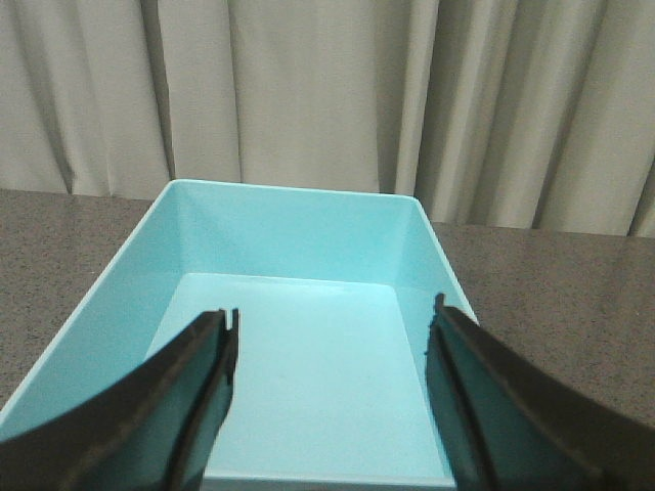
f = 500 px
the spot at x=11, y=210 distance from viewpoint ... 62 cm
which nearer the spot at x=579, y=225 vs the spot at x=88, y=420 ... The spot at x=88, y=420
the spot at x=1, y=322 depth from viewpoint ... 43 cm
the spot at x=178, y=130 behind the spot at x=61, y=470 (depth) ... 56 cm
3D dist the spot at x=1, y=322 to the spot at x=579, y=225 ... 69 cm
